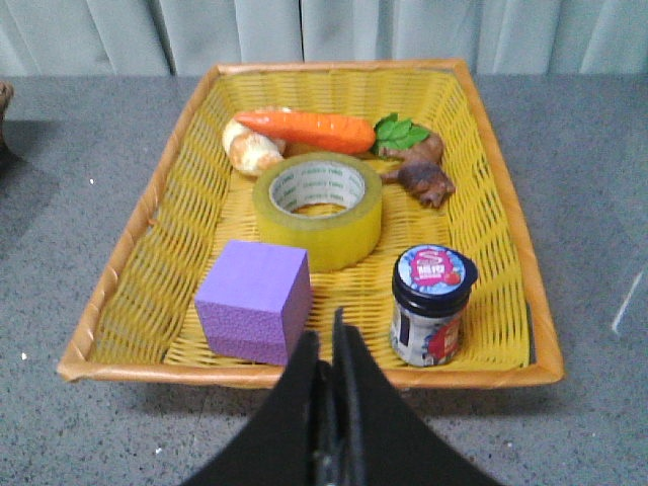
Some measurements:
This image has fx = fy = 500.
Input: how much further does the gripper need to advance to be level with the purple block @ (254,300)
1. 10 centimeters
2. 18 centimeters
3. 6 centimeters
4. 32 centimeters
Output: 2
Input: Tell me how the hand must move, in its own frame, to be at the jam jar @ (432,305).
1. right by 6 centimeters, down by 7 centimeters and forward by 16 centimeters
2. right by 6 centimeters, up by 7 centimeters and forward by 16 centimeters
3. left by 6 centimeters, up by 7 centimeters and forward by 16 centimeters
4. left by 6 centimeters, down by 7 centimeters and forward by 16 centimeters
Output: 1
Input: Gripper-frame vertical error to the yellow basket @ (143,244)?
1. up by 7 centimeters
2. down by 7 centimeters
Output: 2
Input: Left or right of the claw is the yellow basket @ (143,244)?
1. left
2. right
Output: 1
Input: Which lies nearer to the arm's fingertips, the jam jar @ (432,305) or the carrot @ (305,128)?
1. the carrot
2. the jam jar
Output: 2
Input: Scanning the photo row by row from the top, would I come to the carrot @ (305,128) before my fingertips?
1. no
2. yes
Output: 2
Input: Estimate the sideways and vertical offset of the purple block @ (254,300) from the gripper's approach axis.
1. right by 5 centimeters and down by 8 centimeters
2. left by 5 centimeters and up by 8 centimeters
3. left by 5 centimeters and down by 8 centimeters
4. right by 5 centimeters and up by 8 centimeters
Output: 3
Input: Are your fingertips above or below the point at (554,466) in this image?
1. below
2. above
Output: 2
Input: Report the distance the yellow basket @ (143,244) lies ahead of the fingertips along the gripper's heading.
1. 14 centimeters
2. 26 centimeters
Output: 2
